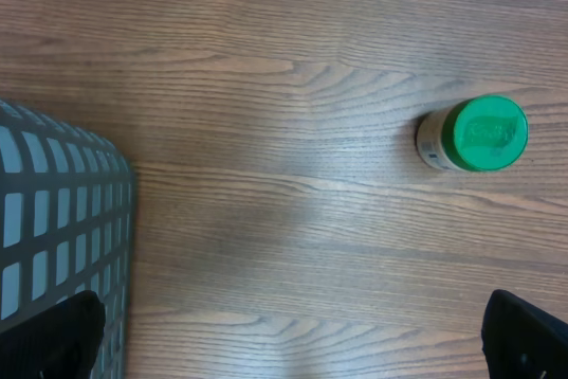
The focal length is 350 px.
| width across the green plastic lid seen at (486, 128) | 6.9 centimetres |
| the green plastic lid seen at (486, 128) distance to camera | 29.3 centimetres |
